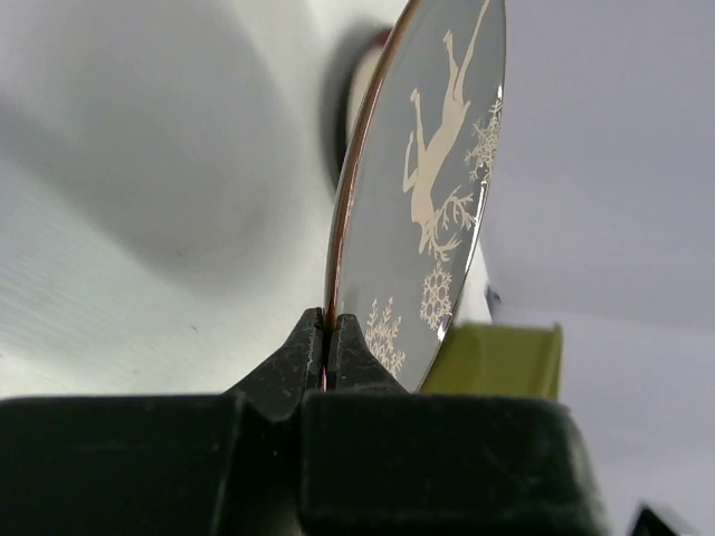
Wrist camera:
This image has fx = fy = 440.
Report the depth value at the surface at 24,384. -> Around 193 millimeters
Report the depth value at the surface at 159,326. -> Around 250 millimeters
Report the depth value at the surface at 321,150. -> Around 365 millimeters
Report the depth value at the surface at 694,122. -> Around 539 millimeters
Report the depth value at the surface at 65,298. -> Around 204 millimeters
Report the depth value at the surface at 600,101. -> Around 561 millimeters
